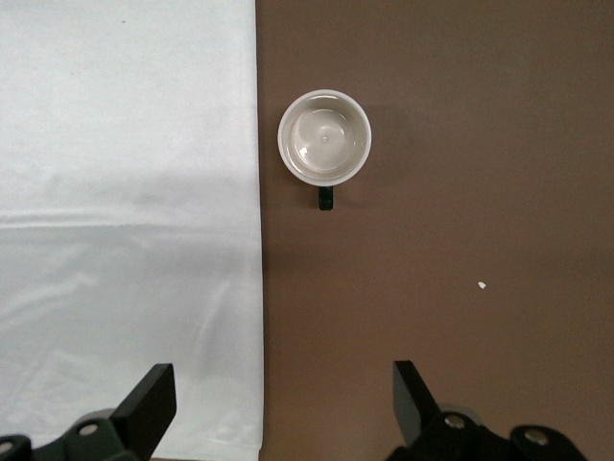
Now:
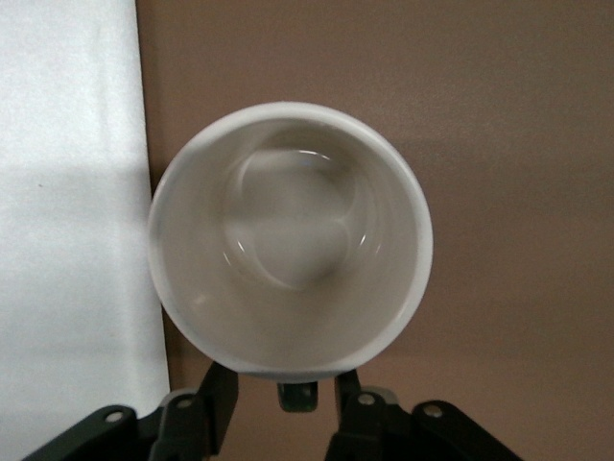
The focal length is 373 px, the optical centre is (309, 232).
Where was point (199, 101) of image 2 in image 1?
[281, 87]
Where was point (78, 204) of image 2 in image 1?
[223, 133]
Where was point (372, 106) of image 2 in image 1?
[357, 89]
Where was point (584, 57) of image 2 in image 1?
[449, 69]
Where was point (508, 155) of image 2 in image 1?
[417, 112]
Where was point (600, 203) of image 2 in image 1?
[459, 134]
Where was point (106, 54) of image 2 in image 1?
[240, 65]
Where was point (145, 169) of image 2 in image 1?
[255, 117]
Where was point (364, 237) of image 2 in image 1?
[353, 148]
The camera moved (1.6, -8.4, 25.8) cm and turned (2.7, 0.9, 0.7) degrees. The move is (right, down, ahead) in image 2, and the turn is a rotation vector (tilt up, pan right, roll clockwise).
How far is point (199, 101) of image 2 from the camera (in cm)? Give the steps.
In image 1: (281, 87)
Lens distortion: small
With the camera's turn undone = (281, 87) rotated by (-2.7, -0.9, -0.7) degrees = (274, 107)
Shift in x = 274 − 199 = 75 px
Pixels from centre = 274 − 309 = -35 px
Depth = (focal length × move right − pixels from centre × move ahead) / shift = (373 × 1.6 − (-35) × 25.8) / 75 = (596.8 − (-903)) / 75 = 1499.8 / 75 = 20.0 cm
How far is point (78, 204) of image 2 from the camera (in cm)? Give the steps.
In image 1: (223, 133)
Lens distortion: small
With the camera's turn undone = (223, 133) rotated by (-2.7, -0.9, -0.7) degrees = (217, 152)
Shift in x = 217 − 78 = 139 px
Pixels from centre = 217 − 309 = -92 px
Depth = (focal length × move right − pixels from centre × move ahead) / shift = (373 × 1.6 − (-92) × 25.8) / 139 = (596.8 − (-2373.6)) / 139 = 2970.4 / 139 = 21.4 cm
